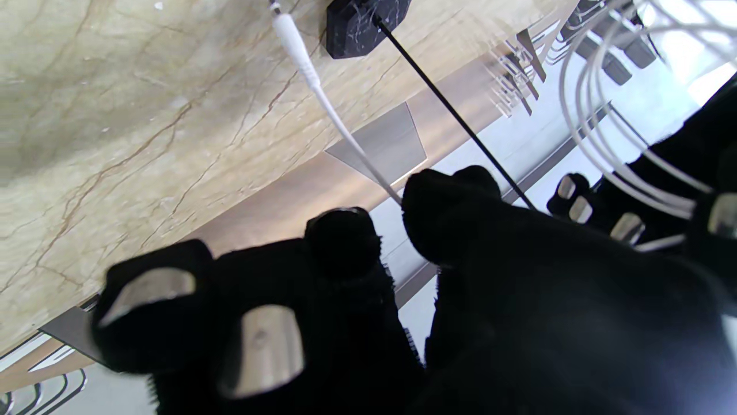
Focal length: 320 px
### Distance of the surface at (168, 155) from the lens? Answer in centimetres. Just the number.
27

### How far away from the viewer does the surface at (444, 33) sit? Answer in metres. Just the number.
0.44

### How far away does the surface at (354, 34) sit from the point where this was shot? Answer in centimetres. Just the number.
27

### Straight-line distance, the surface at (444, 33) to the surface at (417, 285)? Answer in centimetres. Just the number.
43

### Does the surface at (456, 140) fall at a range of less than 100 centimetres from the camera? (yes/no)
Yes

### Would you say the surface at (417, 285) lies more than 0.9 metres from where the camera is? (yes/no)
No

